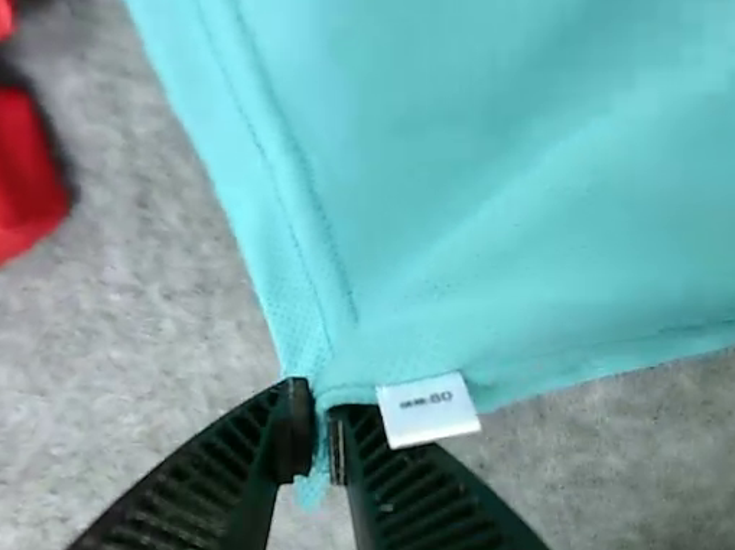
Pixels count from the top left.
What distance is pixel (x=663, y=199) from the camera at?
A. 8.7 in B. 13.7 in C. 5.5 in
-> C.
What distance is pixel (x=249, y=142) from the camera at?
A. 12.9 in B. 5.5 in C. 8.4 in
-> B.
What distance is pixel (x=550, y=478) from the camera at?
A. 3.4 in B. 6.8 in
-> B.
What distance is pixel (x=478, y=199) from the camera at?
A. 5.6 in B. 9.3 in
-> A.
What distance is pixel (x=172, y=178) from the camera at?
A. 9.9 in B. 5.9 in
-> B.
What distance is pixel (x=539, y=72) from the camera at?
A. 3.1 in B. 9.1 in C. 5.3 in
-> C.
